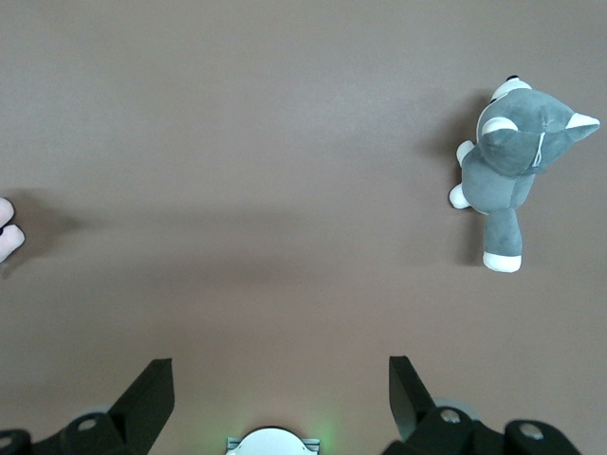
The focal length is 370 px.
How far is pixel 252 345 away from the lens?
2.251 feet

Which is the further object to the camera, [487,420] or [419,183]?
[487,420]

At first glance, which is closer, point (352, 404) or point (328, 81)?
point (328, 81)

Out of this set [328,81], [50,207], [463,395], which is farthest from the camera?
[463,395]

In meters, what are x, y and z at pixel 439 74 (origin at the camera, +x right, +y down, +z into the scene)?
(0.217, -0.251, 0.591)

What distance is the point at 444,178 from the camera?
0.62m

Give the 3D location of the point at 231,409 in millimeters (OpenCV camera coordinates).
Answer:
(-144, 352, 713)

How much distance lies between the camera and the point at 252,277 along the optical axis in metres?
0.66

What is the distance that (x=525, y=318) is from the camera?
0.67m

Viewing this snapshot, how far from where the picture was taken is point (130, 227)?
641 mm

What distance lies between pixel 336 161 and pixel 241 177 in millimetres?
163

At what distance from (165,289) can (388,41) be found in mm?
569

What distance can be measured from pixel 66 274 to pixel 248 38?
52.0 cm

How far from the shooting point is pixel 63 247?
2.124 feet

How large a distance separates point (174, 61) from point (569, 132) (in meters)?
0.58

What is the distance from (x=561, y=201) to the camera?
629 millimetres

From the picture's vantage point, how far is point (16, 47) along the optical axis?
58.2cm

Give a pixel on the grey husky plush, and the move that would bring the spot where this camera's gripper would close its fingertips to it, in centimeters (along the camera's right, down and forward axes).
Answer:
[513,171], offset (29.6, -13.9, 33.7)
